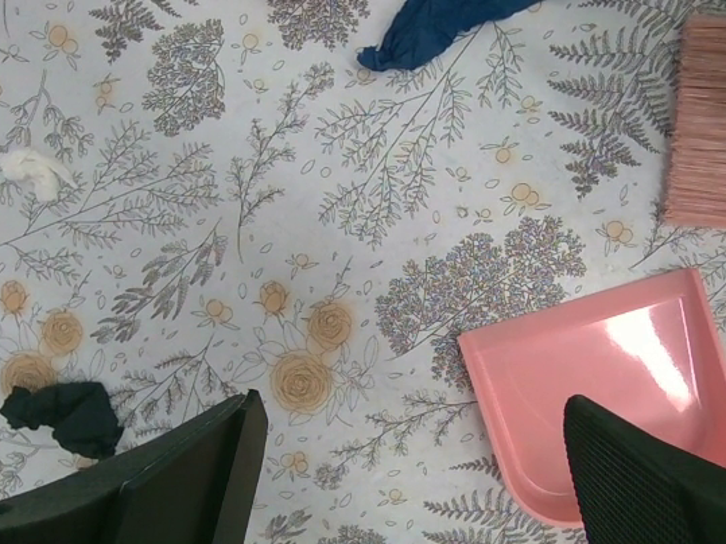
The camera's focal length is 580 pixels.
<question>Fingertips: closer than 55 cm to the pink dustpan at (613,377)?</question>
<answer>yep</answer>
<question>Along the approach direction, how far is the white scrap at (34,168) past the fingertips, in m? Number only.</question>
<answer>0.219</answer>
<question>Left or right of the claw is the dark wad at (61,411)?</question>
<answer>left</answer>
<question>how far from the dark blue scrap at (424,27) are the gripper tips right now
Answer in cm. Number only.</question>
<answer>26.8</answer>
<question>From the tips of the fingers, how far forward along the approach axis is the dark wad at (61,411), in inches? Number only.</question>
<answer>4.5</answer>
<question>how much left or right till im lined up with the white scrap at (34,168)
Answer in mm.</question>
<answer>234 to the left</answer>
